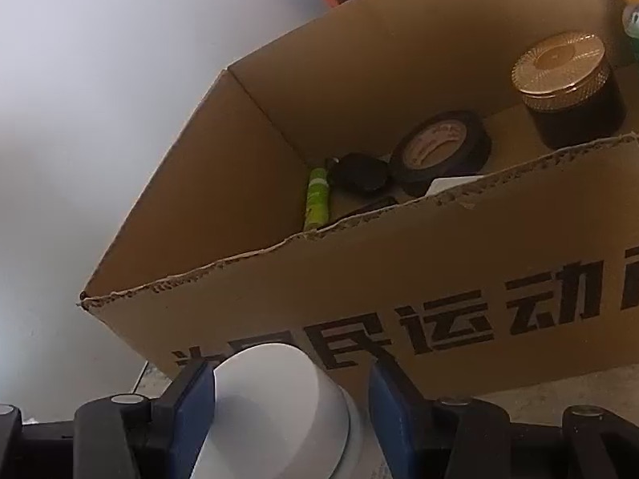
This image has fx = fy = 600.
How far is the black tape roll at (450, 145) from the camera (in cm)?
36.9
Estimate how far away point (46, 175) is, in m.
0.903
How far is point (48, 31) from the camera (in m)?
0.932
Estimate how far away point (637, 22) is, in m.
0.245
